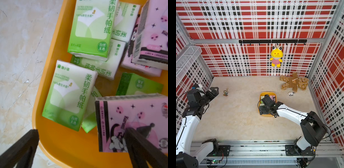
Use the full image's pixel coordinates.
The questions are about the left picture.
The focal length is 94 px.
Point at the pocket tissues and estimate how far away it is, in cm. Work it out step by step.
Pixel: (70, 94)
Endpoints: (59, 123), (77, 66)
Apparent span = √((77 − 59)² + (123 − 66)²) = 60 px
Physical span ≈ 7.3 cm
Distance from the camera = focal length × physical span / apparent span = 94 × 7.3 / 60 = 11.4 cm
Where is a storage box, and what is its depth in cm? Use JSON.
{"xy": [68, 145], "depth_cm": 13.1}
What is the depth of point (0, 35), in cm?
21.7
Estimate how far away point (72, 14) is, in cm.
13.4
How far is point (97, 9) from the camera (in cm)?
12.1
